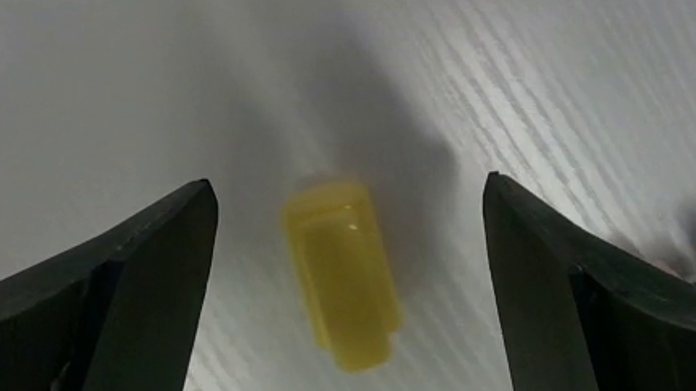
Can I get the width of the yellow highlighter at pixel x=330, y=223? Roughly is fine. Approximately 2 cm.
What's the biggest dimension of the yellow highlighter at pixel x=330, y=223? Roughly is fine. Approximately 5 cm.
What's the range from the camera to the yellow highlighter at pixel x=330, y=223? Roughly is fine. Approximately 16 cm.
